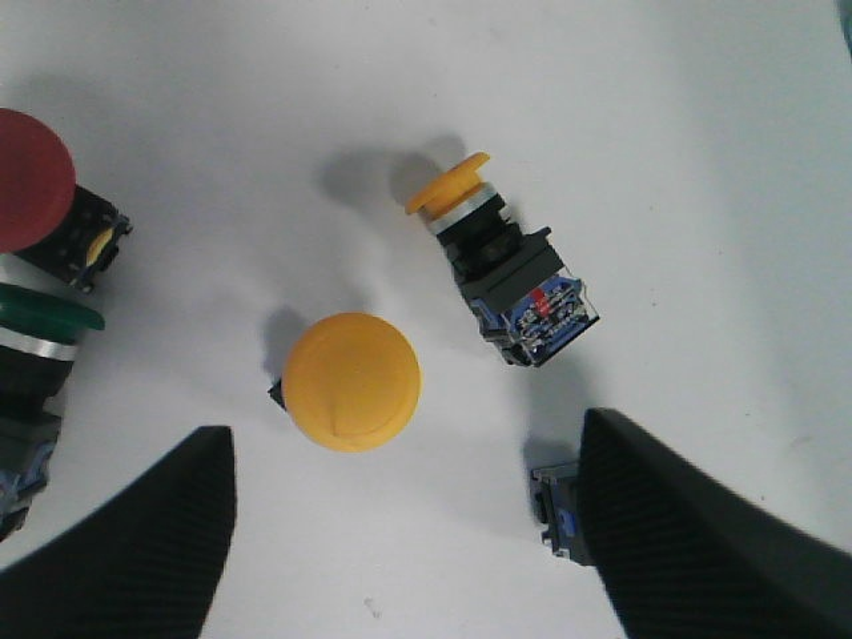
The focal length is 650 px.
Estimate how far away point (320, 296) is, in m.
0.267
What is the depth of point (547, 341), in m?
0.246
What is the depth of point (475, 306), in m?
0.260
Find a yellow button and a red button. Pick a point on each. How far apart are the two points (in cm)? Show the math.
Yellow button: pixel (350, 378), depth ≈ 18.3 cm
Red button: pixel (36, 169), depth ≈ 17.9 cm
Offset in the image plane ≈ 10.3 cm
Depth offset = 18.3 - 17.9 = 0.4 cm
Straight-line distance = √(offset in the image plane² + depth offset²) = √(10.3² + 0.4²) = 10.3 cm
